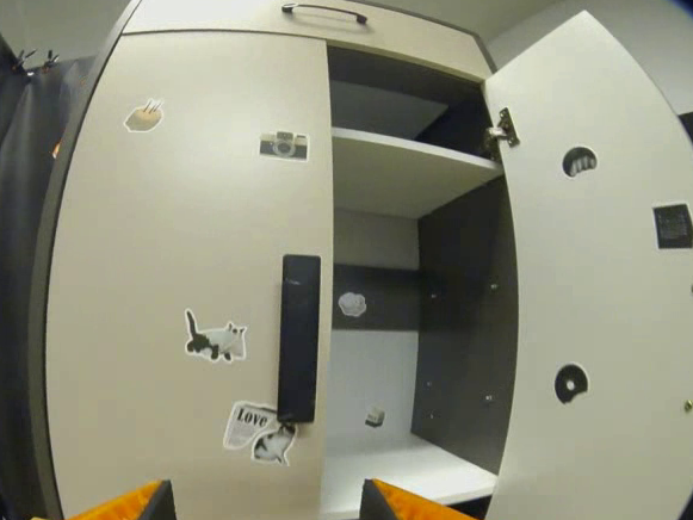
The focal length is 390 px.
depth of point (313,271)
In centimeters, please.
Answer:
28.4 cm
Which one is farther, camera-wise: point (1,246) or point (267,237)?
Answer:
point (1,246)
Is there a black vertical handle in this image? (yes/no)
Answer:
yes
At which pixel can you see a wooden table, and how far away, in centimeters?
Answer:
not in frame
